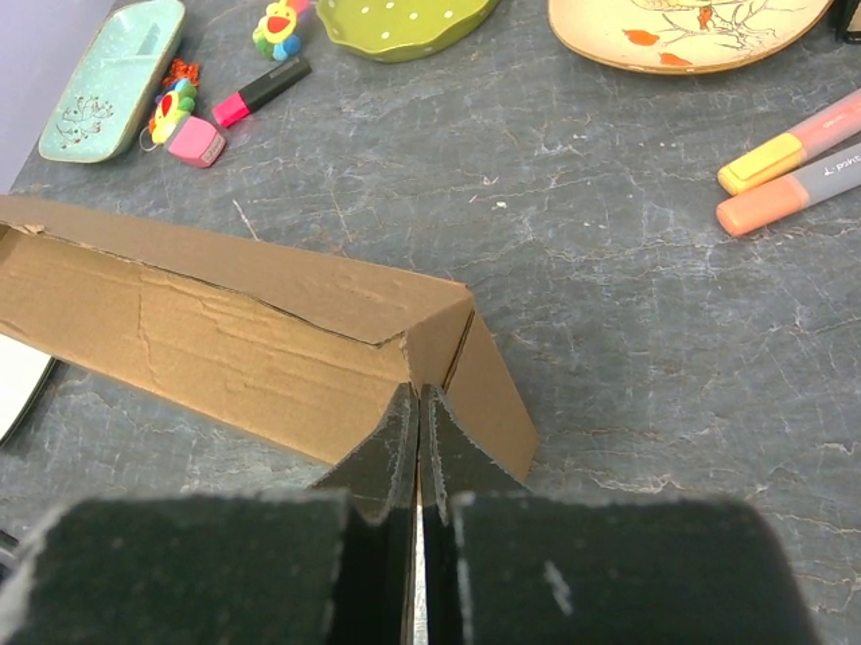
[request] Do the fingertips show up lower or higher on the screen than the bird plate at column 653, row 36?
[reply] Lower.
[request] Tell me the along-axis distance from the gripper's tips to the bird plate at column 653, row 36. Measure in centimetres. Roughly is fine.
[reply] Roughly 33cm.
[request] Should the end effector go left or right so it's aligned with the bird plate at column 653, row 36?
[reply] Right.
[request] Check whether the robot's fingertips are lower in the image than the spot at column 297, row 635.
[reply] No.
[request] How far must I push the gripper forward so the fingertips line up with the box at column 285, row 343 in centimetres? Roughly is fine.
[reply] Roughly 4cm.
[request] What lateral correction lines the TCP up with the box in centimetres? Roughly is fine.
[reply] Left 5cm.
